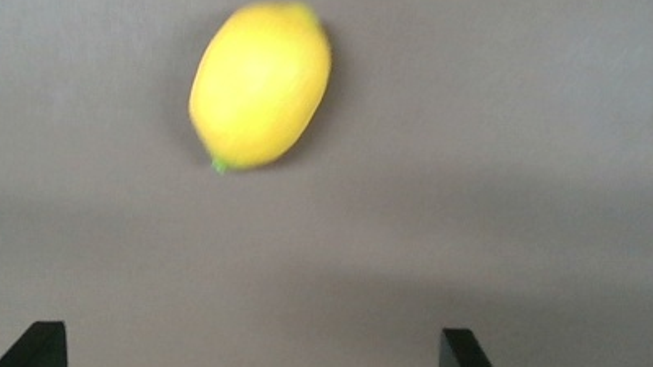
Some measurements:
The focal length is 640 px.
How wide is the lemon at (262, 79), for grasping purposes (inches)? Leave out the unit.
2.3

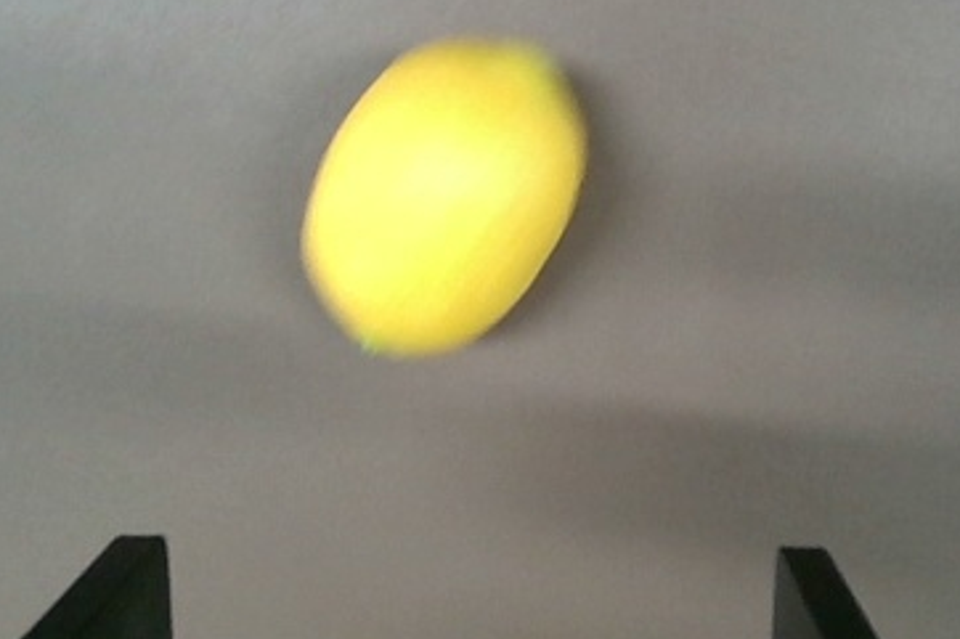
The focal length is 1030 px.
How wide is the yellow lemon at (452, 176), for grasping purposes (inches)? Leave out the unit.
2.3

